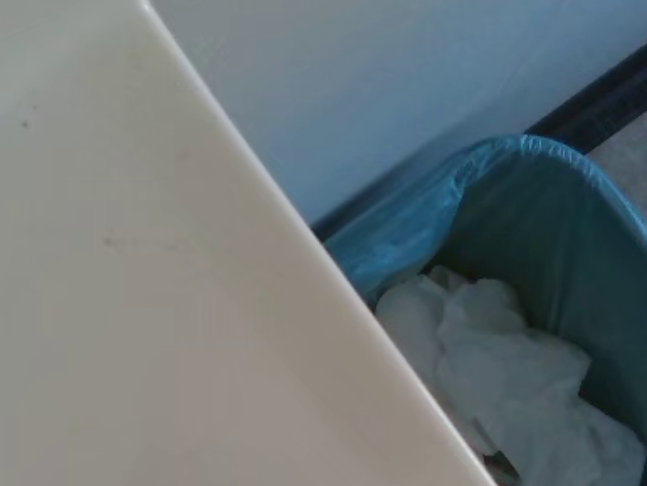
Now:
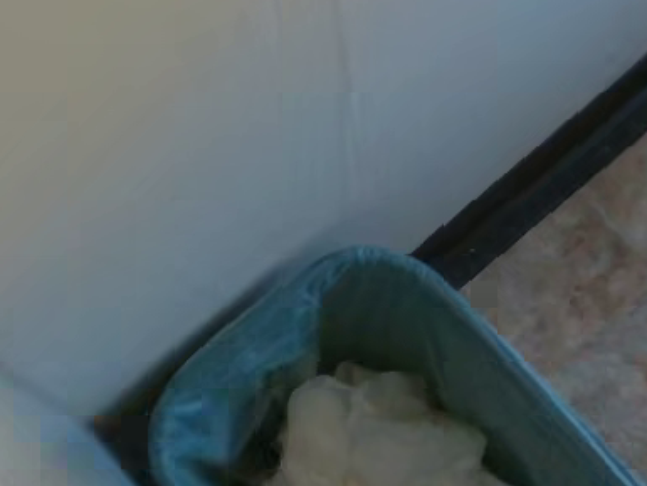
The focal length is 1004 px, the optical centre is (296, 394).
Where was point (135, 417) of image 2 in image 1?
hidden
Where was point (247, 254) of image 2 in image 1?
[408, 130]
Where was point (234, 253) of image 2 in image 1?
[400, 127]
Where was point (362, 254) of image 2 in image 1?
[522, 143]
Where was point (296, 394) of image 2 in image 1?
[387, 296]
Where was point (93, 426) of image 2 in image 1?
hidden
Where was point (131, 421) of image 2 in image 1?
hidden
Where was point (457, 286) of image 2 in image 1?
hidden
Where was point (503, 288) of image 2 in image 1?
hidden
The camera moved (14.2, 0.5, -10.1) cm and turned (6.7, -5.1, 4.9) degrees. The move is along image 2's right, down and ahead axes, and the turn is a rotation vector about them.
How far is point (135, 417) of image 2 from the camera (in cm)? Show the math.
In image 1: hidden, so can't triangulate
Depth: about 82.3 cm
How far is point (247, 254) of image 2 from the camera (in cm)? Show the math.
In image 1: (408, 130)
Lens distortion: small
Without the rotation = (408, 130) rotated by (-6.7, 5.1, -4.9) degrees = (478, 237)
Disparity in x = 478 - 247 = 231 px
Pixels from centre = 478 - 296 = 182 px
Depth = (focal length * move right - pixels from centre * move ahead) / disparity = (1004 * 14.2 - 182 * (-10.1)) / 231 = (14256.8 - (-1838.2)) / 231 = 16095 / 231 = 69.7 cm
